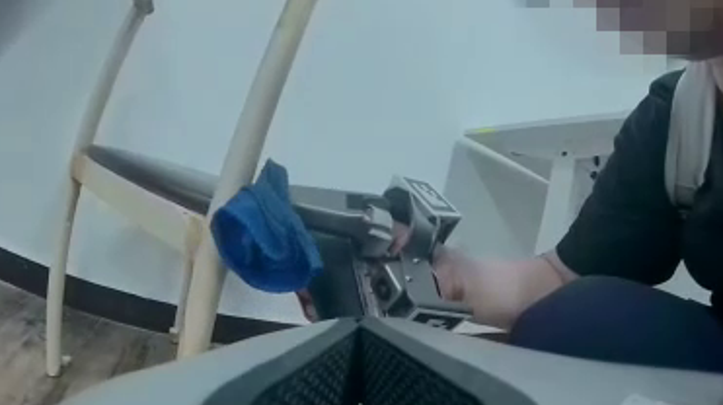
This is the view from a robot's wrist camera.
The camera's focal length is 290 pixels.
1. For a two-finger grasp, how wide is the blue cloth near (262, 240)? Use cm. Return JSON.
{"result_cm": 6}
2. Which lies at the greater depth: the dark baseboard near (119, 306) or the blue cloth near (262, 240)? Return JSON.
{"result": "dark baseboard"}
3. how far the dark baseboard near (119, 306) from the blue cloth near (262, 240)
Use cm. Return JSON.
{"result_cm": 68}
